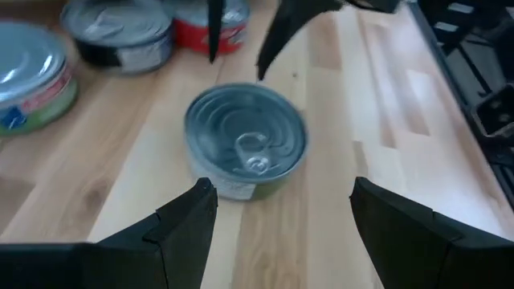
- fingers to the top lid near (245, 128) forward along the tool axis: 7.8 cm.
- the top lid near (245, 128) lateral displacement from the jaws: 2.0 cm to the left.
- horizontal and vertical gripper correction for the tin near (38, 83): 15.7 cm to the left and 3.7 cm up.
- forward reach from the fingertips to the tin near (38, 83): 7.7 cm.
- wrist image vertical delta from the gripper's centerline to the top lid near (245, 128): 0.6 cm up.
